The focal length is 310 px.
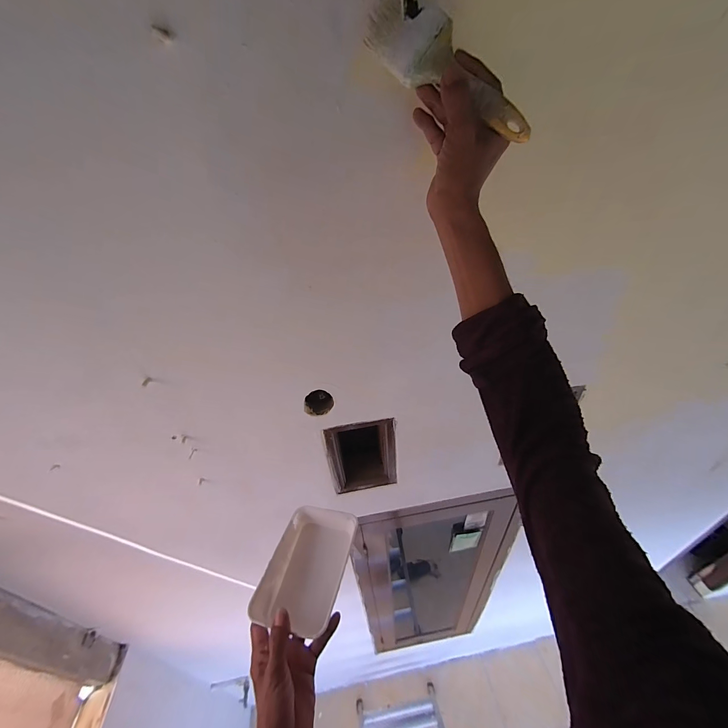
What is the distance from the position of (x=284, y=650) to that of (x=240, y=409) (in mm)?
366

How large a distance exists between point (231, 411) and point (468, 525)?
870mm

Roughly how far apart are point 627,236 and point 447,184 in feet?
1.251

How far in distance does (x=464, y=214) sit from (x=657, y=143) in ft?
1.086

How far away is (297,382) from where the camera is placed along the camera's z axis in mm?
575

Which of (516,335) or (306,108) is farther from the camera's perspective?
(306,108)

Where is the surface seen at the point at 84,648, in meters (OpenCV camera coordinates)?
(-0.946, 0.961, 1.047)

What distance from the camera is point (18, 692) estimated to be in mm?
891

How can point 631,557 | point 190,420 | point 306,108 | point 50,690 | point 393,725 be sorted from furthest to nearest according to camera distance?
point 393,725 → point 50,690 → point 190,420 → point 306,108 → point 631,557

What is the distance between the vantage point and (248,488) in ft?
2.318

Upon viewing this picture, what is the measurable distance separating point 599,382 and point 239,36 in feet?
4.423

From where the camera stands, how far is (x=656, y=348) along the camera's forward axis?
37.96 inches

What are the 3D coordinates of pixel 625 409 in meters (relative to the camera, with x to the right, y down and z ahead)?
(0.912, 0.158, 1.080)

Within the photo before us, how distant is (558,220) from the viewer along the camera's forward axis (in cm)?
45.9

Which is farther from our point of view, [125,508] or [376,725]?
[376,725]

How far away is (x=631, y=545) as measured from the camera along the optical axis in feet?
0.717

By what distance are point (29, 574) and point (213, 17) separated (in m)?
1.387

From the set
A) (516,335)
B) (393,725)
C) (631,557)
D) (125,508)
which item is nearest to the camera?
(631,557)

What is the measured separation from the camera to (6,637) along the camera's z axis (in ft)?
2.832

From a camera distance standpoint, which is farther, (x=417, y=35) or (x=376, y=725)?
(x=376, y=725)

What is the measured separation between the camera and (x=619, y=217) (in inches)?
18.89

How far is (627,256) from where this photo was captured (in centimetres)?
50.6

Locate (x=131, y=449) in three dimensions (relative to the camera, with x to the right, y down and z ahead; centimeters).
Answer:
(-45.8, 16.9, 61.0)
